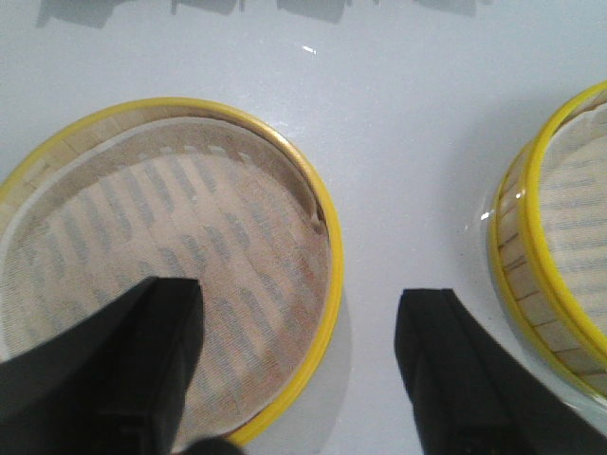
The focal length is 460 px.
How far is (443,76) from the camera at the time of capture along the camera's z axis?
1.274ft

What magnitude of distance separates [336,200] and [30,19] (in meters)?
0.322

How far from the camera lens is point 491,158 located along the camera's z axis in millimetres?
358

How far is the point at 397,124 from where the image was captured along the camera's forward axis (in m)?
0.372

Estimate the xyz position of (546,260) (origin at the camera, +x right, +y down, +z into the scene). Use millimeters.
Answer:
(134, 30, 259)

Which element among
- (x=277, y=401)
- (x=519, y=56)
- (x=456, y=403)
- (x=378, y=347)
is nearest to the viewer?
(x=456, y=403)

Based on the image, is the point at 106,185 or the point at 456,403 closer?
the point at 456,403

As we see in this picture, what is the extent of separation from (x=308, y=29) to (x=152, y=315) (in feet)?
1.182

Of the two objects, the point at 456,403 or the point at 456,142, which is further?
the point at 456,142

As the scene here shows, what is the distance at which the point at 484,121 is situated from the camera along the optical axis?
0.371 meters

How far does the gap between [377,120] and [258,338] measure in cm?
19.2

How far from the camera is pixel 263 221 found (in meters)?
0.324

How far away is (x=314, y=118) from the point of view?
37.6 centimetres

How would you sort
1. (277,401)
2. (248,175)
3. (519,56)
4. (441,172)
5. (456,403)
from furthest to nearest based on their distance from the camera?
(519,56)
(441,172)
(248,175)
(277,401)
(456,403)

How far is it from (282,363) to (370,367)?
0.193 ft

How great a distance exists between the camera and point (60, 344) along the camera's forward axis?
81 millimetres

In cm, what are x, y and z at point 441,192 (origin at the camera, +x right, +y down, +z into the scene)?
(10.3, -1.0, 34.8)

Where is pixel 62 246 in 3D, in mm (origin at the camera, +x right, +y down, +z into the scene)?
(-163, 27, 315)

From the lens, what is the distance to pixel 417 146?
0.364m

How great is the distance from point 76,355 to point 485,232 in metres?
0.308

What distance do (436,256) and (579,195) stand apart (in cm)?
10.1

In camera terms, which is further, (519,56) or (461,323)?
(519,56)

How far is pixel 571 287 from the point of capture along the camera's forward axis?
291 millimetres
